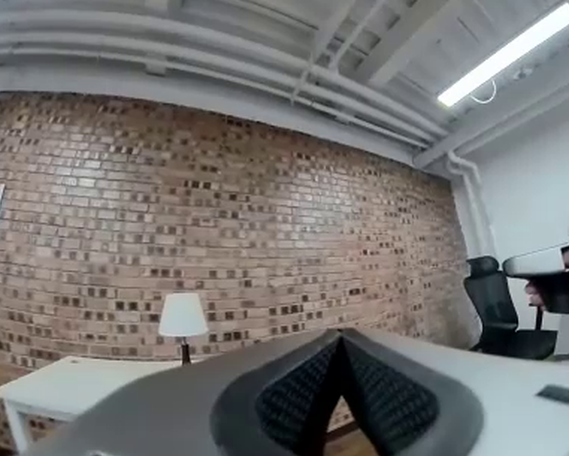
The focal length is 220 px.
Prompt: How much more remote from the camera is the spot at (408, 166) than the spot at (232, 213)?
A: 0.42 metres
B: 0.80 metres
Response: B: 0.80 metres

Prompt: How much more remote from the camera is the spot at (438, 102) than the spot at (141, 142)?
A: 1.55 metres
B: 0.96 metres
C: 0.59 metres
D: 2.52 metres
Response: C: 0.59 metres

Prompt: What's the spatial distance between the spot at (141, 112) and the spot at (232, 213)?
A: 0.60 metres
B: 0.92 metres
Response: B: 0.92 metres

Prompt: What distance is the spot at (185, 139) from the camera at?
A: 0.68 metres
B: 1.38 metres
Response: B: 1.38 metres

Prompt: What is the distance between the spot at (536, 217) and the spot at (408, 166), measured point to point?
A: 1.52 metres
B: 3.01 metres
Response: A: 1.52 metres

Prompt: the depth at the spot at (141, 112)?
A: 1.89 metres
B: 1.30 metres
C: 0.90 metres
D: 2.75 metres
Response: B: 1.30 metres

